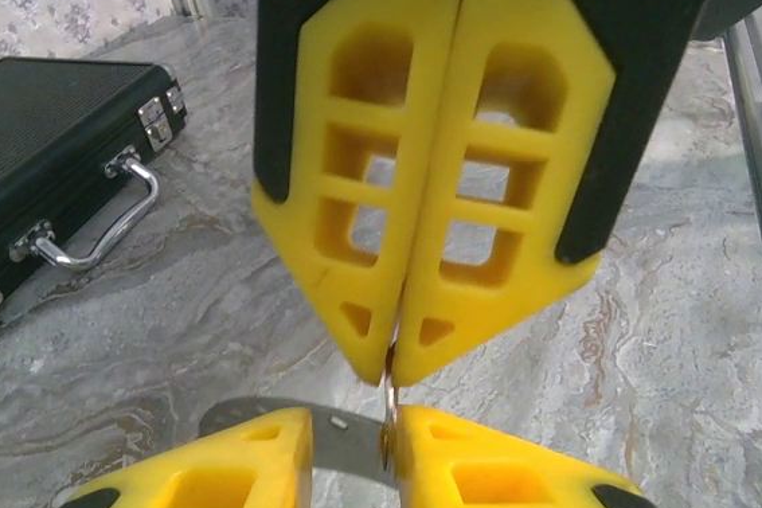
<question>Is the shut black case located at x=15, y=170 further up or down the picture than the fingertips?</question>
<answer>up</answer>
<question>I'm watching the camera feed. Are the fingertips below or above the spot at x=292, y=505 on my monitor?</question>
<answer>above</answer>
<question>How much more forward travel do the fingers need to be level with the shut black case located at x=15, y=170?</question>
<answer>0.260 metres</answer>
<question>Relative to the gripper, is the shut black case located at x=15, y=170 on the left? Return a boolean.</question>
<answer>true</answer>
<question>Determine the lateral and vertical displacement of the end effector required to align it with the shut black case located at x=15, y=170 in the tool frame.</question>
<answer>left 0.221 metres, down 0.037 metres</answer>
